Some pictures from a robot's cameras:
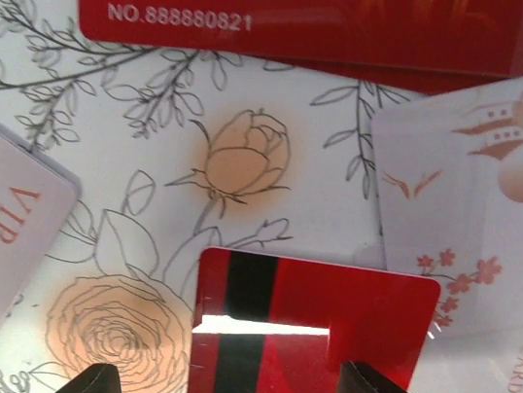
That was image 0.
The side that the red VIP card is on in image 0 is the right.
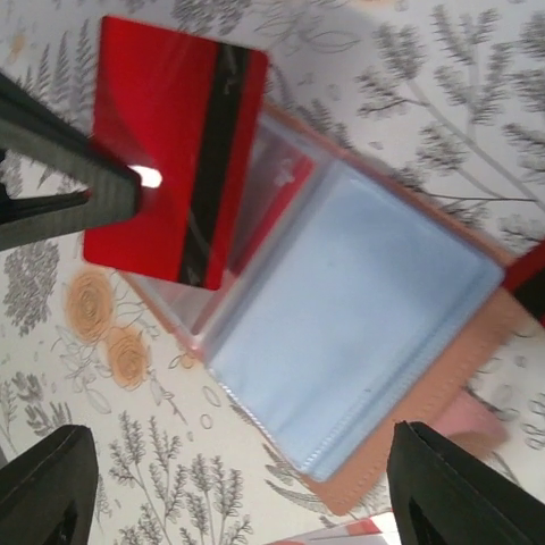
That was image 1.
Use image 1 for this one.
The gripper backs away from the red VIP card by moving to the right.
